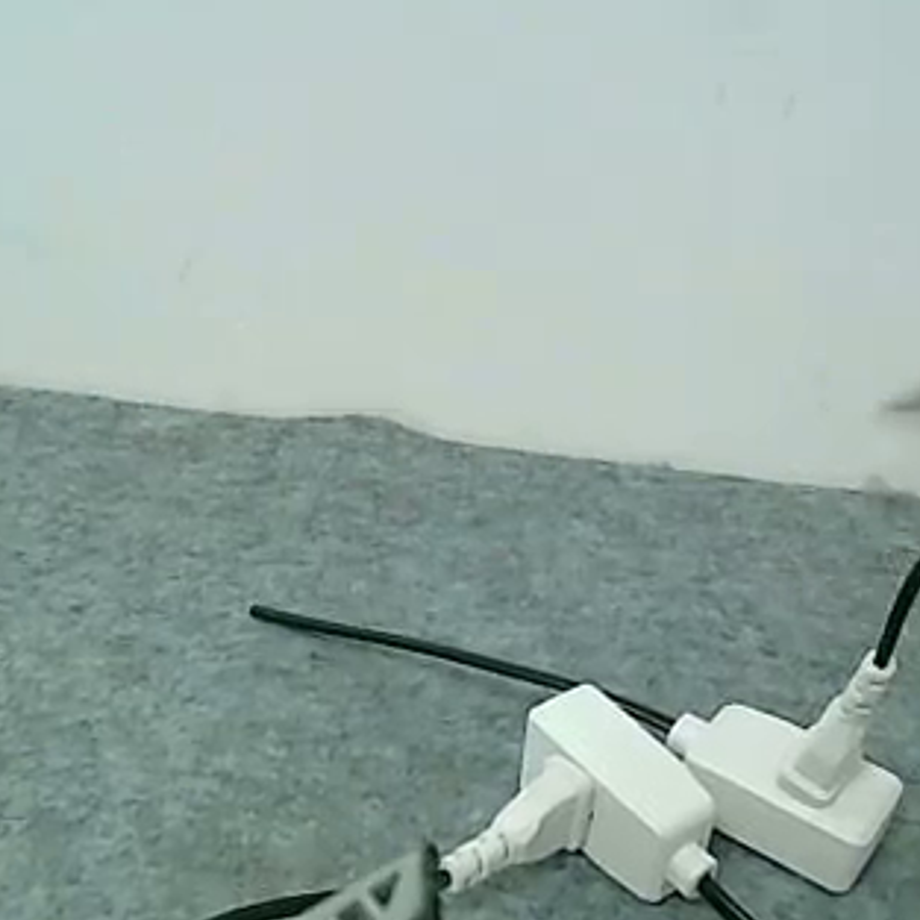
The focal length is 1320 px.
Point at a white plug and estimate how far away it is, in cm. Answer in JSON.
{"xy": [803, 795], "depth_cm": 30.7}
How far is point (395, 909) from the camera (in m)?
0.112
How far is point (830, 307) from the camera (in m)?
0.447
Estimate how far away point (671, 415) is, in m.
0.475
